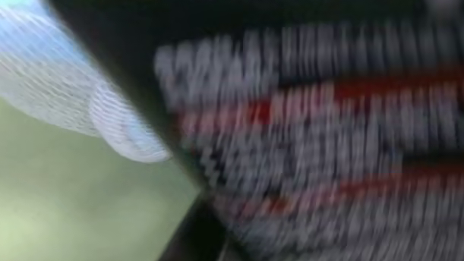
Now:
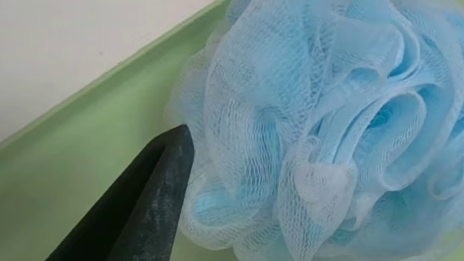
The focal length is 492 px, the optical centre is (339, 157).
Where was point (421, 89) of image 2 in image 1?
out of view
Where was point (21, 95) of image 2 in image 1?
out of view
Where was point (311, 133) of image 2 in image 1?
out of view
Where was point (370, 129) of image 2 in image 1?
out of view
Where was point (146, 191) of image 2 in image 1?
on the gripper
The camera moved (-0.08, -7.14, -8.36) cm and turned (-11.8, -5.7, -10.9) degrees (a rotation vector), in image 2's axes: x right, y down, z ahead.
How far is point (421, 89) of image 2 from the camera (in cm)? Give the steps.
Match in image 1: out of view, so can't triangulate
Depth by eye ≈ 15.4 cm
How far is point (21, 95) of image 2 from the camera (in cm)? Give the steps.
Match in image 1: out of view, so can't triangulate
Depth by eye ≈ 25.9 cm
